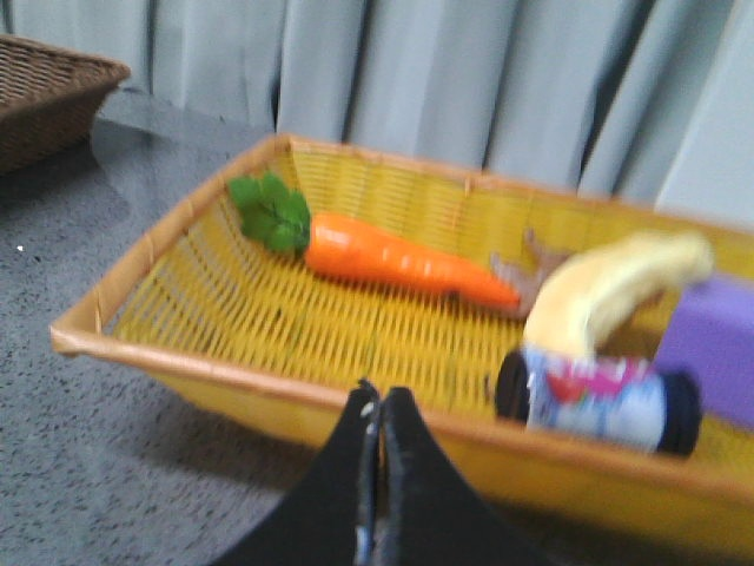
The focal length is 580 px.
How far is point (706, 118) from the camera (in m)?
0.561
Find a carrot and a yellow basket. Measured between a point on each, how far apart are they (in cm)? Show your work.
Carrot: at (342, 247), depth ~ 36.1 cm
Yellow basket: at (265, 342), depth ~ 31.0 cm
Difference in the image plane ~ 6.5 cm
Depth difference = 36.1 - 31.0 = 5.1 cm
Total distance = sqrt(difference in the image plane**2 + depth difference**2) = sqrt(6.5**2 + 5.1**2) = 8.3 cm
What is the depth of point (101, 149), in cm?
51.8
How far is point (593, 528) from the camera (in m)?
0.243
